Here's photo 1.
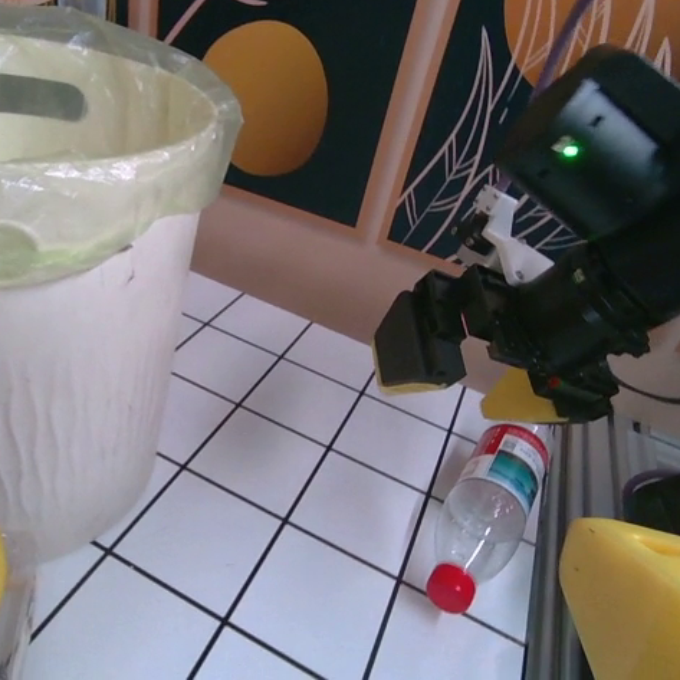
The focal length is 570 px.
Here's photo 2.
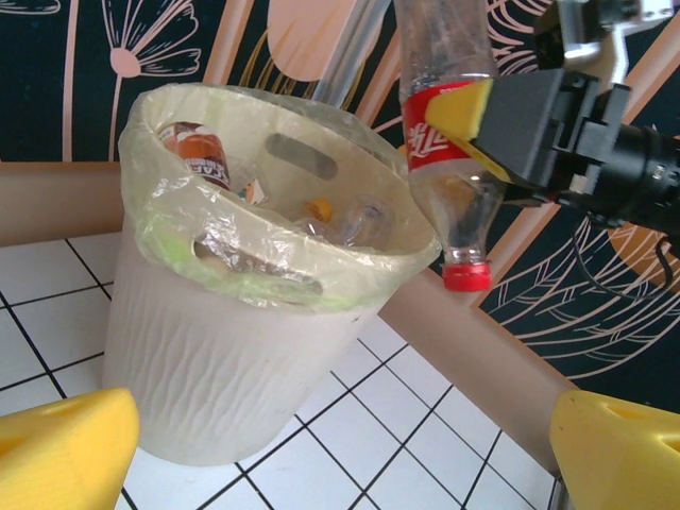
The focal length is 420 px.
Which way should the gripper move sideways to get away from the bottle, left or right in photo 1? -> left
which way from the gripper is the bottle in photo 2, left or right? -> right
